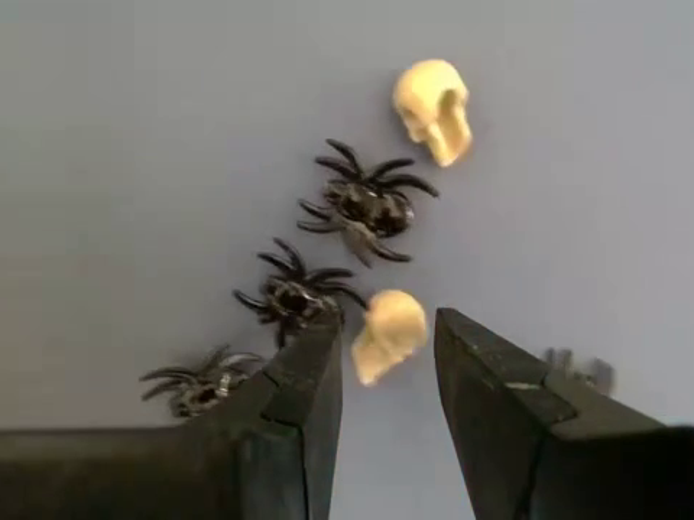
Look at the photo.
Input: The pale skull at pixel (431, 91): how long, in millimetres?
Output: ~24 millimetres
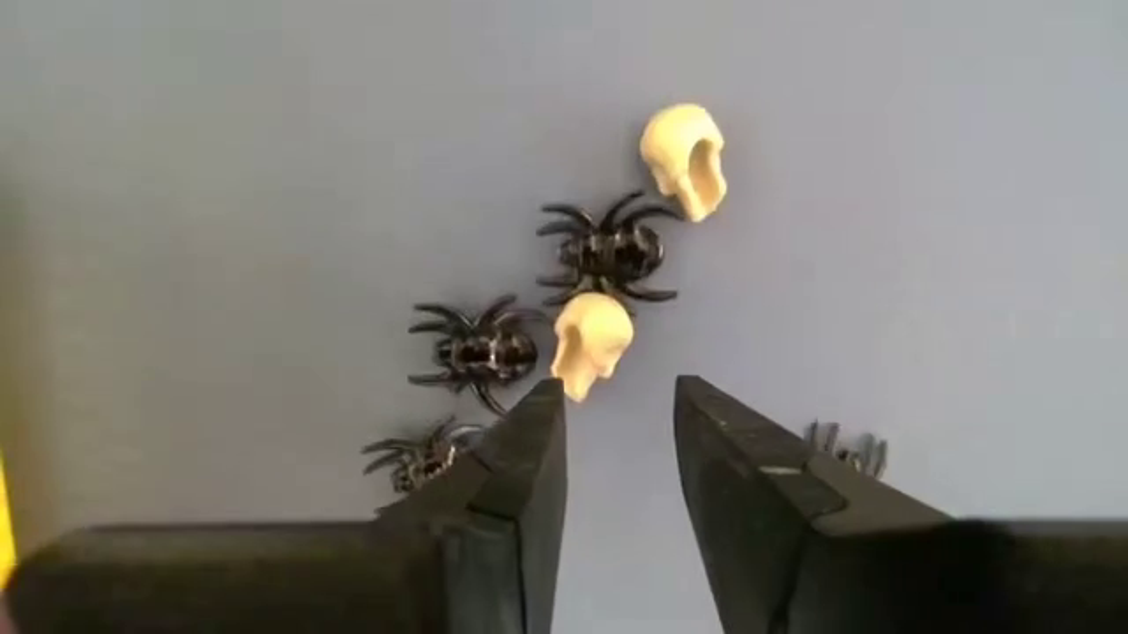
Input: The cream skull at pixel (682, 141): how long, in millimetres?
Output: ~24 millimetres
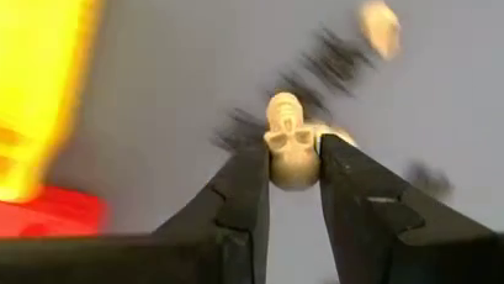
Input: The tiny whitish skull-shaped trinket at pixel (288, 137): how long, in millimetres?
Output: ~26 millimetres
